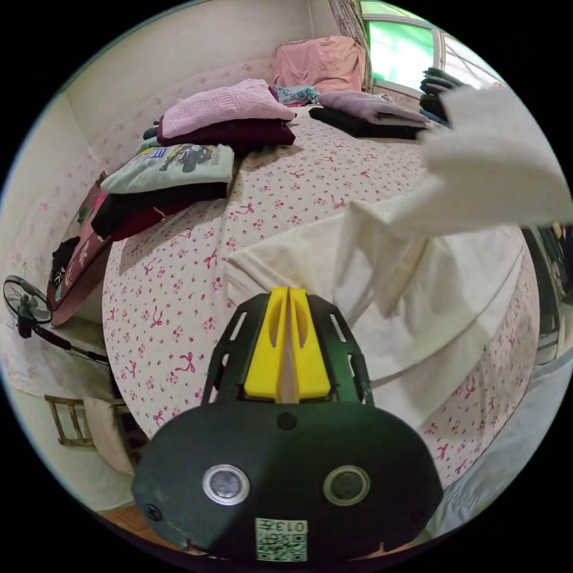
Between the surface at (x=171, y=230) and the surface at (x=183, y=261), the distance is 9.0 centimeters.
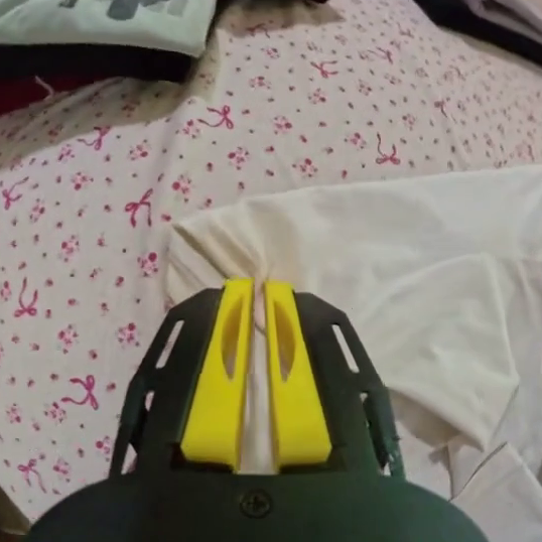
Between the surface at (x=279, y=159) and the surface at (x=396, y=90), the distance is 15.1 centimeters.
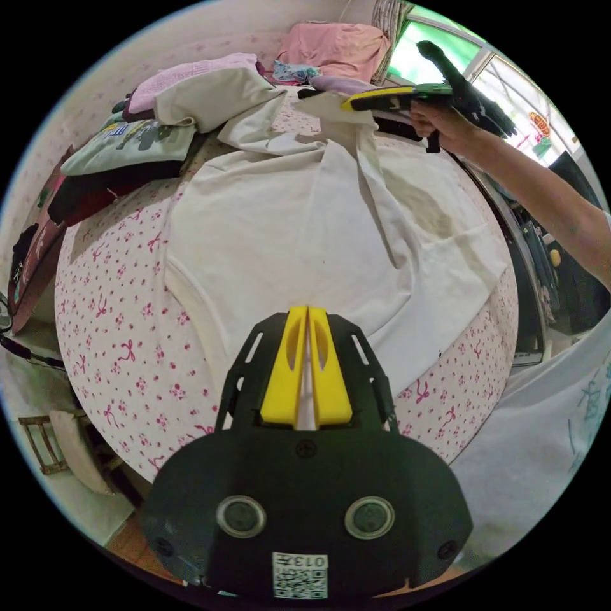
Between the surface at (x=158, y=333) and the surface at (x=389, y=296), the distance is 24.4 centimeters.
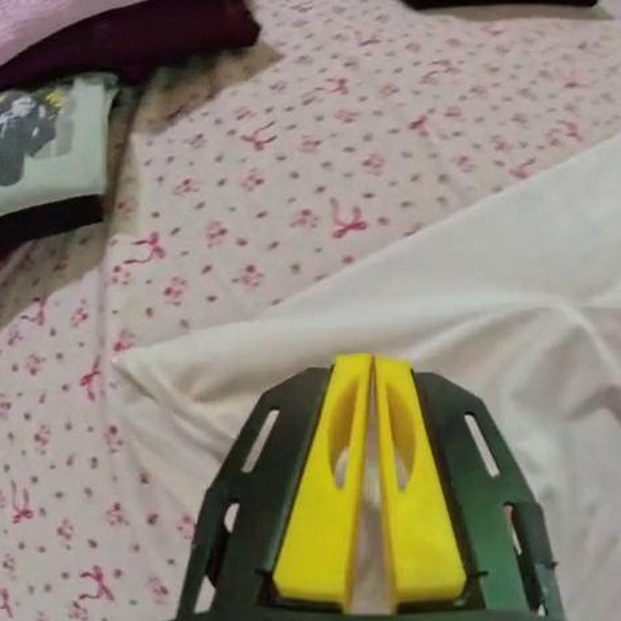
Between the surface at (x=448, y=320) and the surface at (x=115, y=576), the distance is 25.6 centimeters.
